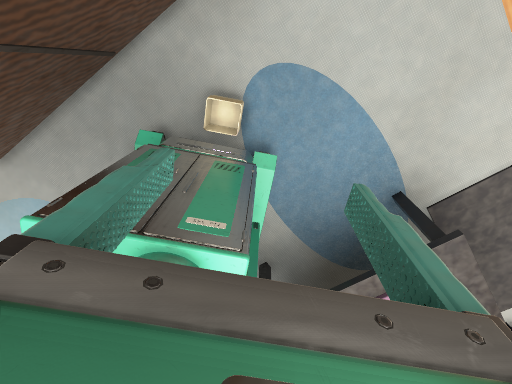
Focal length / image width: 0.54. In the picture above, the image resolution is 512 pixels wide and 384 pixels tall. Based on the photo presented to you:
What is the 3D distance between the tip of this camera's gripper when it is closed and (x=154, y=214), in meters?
0.430

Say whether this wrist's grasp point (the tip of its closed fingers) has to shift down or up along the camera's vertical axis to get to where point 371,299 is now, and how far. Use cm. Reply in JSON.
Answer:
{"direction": "down", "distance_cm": 3.7}

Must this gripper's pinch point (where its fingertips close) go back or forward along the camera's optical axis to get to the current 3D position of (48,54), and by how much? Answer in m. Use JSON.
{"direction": "forward", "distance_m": 0.552}

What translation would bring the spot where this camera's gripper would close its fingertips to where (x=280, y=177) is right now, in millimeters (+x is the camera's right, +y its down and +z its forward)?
(104, -56, 1053)

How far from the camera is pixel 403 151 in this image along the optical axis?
1194mm

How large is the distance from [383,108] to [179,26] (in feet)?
2.727

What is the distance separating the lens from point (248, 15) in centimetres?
101.5

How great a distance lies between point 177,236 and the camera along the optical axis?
0.520 meters

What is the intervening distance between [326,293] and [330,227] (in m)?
1.328

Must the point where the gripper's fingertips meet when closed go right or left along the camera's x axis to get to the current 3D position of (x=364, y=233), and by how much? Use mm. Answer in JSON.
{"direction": "right", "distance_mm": 61}

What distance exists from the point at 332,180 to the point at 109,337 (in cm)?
125.9

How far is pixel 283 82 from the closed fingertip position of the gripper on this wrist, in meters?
0.988

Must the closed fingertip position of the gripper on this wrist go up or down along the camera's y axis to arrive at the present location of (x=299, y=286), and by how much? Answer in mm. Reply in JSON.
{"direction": "down", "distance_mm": 34}

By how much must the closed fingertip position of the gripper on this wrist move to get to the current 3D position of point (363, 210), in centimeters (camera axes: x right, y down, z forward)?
(6.3, 1.9, -2.8)

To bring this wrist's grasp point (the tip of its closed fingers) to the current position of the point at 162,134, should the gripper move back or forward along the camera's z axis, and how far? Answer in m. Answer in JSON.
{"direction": "forward", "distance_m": 0.893}

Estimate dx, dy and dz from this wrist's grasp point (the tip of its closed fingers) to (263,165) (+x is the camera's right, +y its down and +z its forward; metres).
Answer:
(0.024, -0.094, 0.893)

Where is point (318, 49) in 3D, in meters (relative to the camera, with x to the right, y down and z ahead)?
(0.230, -0.524, 1.051)

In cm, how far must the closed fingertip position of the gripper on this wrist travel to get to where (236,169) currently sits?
69.3

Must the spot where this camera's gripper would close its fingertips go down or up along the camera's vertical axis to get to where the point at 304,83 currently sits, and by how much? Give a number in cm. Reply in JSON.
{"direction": "up", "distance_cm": 40.9}

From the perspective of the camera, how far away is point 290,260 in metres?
1.445
